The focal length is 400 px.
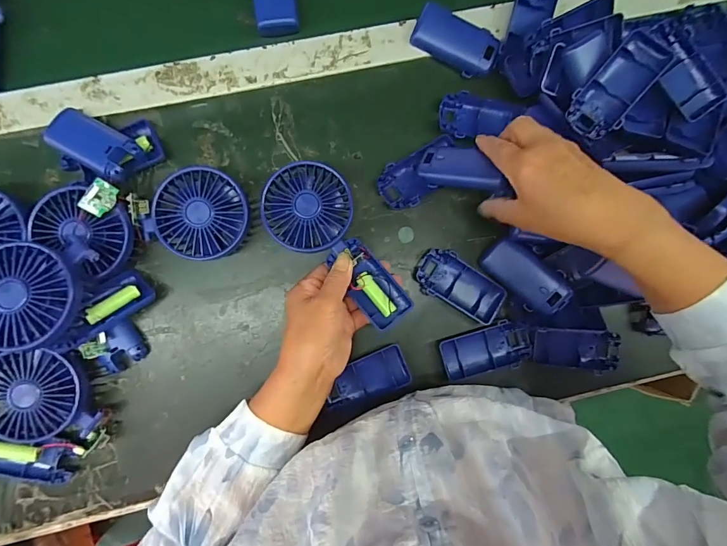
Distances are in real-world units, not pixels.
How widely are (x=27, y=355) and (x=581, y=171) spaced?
507 millimetres

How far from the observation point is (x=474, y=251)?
1.427ft

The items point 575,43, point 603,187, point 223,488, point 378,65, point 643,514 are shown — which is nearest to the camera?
point 643,514

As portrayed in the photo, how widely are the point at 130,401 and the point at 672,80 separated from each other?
61.6cm

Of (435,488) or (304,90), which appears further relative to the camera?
(304,90)

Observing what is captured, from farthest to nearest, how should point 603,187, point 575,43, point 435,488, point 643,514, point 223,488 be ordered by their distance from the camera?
point 575,43 → point 223,488 → point 603,187 → point 435,488 → point 643,514

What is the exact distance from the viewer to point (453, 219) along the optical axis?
436 millimetres

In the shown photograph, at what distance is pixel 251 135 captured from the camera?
419 mm

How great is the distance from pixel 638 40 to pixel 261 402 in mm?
456

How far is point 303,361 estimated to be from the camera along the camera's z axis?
342mm

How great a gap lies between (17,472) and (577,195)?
1.854 feet

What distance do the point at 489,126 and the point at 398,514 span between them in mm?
362

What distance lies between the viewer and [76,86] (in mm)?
400

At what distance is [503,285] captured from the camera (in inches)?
17.07

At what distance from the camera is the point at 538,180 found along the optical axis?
12.27 inches

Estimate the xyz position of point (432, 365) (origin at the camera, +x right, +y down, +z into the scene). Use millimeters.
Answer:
(75, 100, 435)

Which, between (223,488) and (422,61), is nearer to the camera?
(223,488)

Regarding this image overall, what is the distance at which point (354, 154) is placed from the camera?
0.43 meters

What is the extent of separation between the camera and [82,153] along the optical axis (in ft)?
1.24

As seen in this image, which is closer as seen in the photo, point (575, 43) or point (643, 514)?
point (643, 514)

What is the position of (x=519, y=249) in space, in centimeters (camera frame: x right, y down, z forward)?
(16.1, -2.4, 41.7)

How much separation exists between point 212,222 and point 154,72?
16.9cm

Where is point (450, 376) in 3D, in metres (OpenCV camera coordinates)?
(0.093, 0.111, 0.430)
